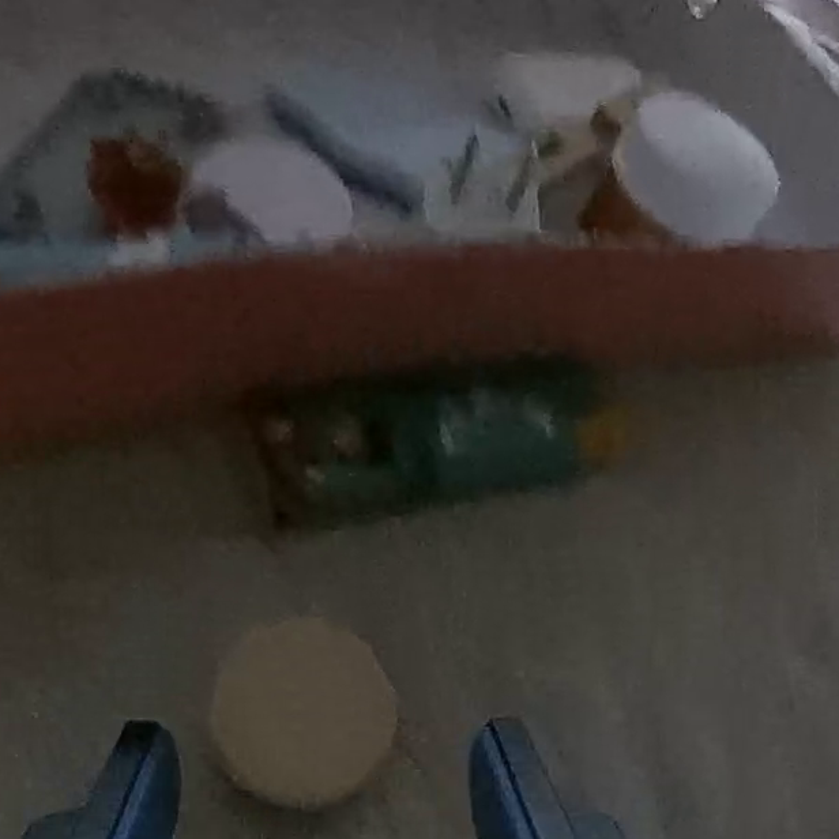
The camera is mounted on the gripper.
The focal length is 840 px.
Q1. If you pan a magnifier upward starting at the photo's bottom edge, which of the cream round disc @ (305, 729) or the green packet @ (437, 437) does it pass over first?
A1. the cream round disc

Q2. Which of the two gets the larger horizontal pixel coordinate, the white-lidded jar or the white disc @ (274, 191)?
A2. the white-lidded jar

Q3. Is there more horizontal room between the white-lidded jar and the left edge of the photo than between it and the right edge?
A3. yes

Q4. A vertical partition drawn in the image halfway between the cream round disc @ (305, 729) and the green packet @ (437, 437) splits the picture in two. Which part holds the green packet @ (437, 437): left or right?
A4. right

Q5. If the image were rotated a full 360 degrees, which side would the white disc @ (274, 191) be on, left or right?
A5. left

